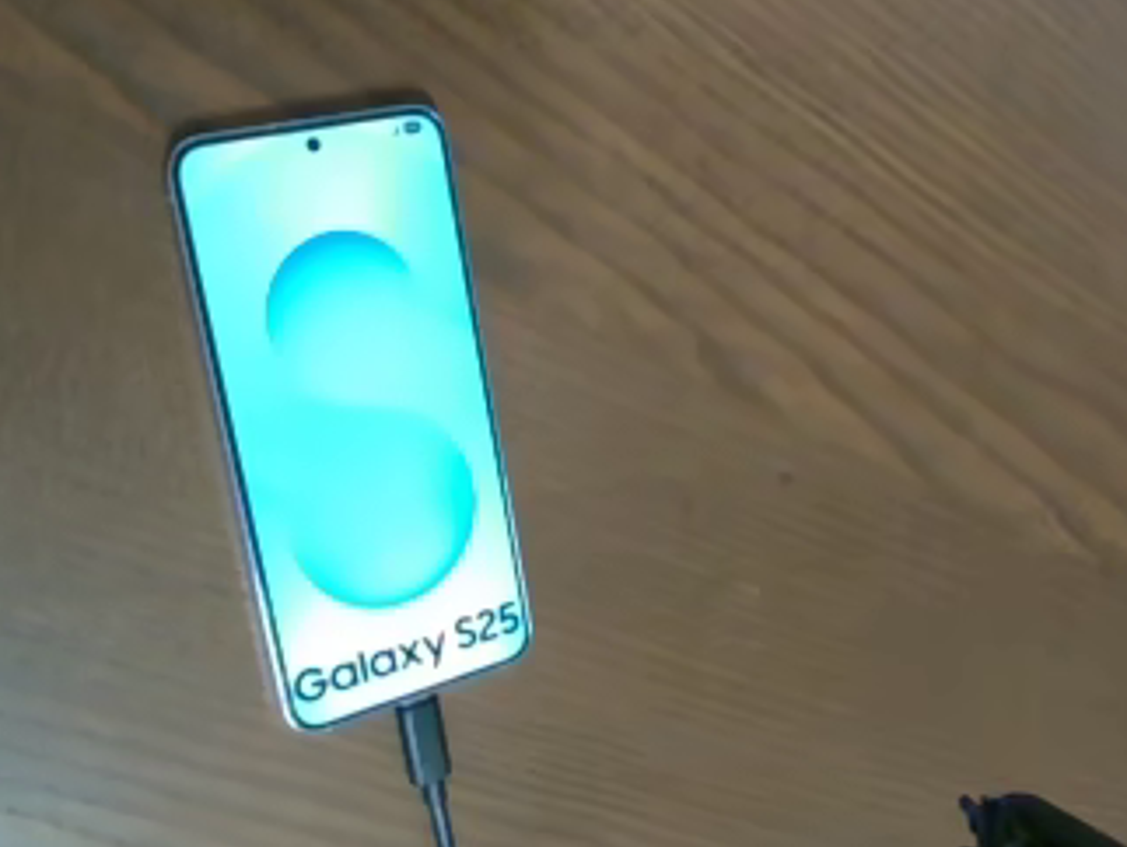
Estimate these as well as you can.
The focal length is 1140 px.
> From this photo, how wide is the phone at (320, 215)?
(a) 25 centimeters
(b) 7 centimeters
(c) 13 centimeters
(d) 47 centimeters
(b)
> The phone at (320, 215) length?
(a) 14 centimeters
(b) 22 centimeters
(a)
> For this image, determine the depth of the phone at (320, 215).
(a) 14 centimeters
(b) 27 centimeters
(b)
